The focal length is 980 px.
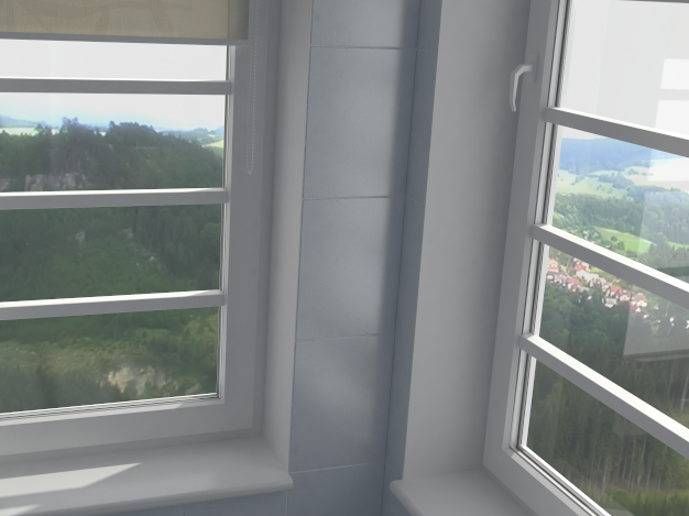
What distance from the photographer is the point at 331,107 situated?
212 centimetres

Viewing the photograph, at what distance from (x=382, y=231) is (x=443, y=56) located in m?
0.42

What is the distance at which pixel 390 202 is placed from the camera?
2232mm

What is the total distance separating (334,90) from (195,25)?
0.34 m

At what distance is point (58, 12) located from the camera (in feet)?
6.60

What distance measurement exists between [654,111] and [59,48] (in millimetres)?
1217

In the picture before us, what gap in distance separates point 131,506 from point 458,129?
1.10 meters

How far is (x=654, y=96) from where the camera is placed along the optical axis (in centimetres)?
176

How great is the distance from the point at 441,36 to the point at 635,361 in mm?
771

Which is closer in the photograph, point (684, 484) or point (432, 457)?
point (684, 484)

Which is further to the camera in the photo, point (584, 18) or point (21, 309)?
point (21, 309)

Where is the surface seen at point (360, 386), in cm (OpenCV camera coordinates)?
(4, 31, 233)

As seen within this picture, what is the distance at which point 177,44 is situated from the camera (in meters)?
2.16

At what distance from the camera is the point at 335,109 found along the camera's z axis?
2.12 meters

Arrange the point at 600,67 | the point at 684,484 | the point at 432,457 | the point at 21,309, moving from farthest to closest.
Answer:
the point at 432,457, the point at 21,309, the point at 600,67, the point at 684,484

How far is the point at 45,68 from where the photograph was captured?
2.06 meters

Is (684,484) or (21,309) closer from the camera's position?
(684,484)

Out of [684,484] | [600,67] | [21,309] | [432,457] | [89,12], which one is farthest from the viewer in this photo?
[432,457]

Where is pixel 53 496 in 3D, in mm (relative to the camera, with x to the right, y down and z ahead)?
(-644, 528, 2147)

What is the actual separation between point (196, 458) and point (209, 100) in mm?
859

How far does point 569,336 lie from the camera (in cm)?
204

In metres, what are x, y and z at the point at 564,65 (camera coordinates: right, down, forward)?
(0.45, -0.39, 2.01)

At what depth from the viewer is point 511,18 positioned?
2.11 metres
